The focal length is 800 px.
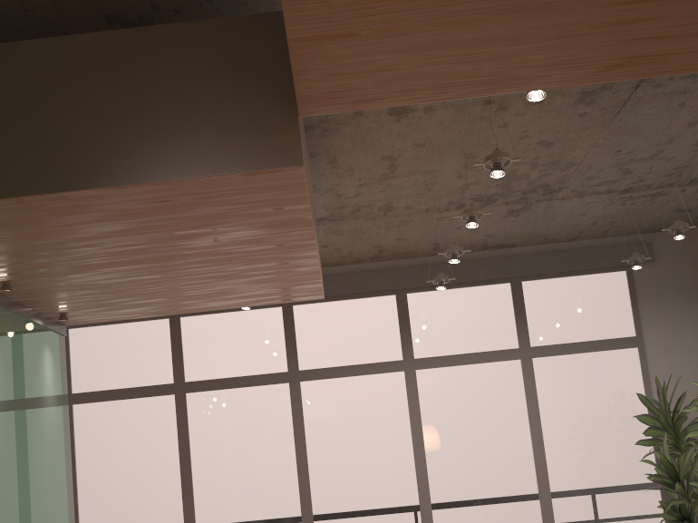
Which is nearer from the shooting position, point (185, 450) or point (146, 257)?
point (146, 257)

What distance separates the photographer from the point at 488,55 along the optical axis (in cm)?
256

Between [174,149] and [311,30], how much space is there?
74cm

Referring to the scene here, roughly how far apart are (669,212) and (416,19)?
5.04 metres

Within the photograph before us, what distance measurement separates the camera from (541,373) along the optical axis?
698cm

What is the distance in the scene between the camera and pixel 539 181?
5.62 metres

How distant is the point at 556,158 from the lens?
522cm

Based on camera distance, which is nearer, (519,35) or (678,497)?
(519,35)

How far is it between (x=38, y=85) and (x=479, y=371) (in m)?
4.96

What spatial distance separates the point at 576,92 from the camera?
14.2 feet

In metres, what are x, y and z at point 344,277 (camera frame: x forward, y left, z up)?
(7.16, 0.04, -0.15)

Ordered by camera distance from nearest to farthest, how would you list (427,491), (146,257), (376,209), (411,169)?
(146,257)
(411,169)
(376,209)
(427,491)

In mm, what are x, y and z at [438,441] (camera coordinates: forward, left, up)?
(6833, -774, -1558)

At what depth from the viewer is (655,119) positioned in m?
4.80

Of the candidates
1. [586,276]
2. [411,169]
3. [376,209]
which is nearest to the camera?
[411,169]

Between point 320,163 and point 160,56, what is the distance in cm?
205

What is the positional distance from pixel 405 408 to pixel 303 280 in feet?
9.58

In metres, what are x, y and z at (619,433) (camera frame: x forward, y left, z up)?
(6.85, -2.32, -1.48)

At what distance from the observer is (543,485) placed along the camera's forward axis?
673 centimetres

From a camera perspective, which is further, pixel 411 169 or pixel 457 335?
pixel 457 335

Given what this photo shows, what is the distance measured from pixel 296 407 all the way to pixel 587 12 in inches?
199

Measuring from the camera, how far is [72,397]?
693 centimetres

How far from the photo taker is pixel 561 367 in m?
6.99
